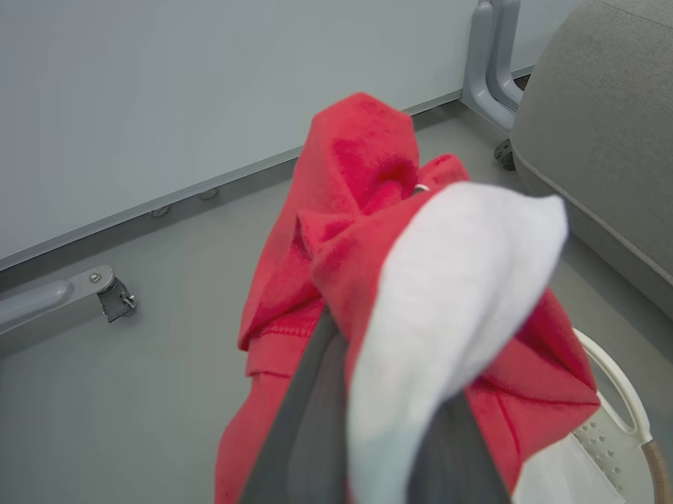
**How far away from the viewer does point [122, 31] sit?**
40.2 cm, roughly.

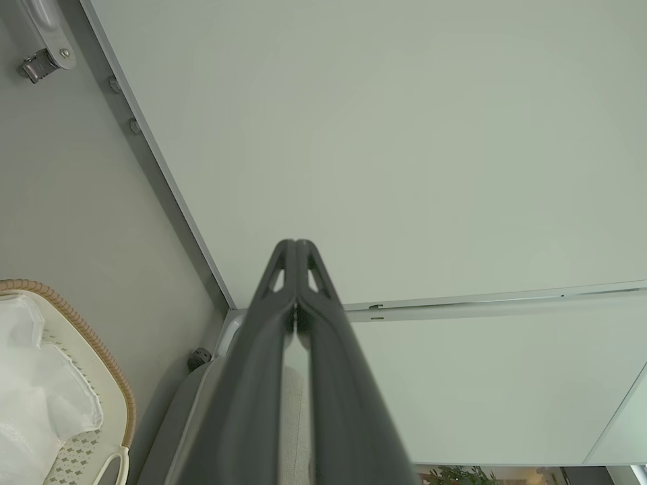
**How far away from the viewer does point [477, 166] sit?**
64.9 cm, roughly.

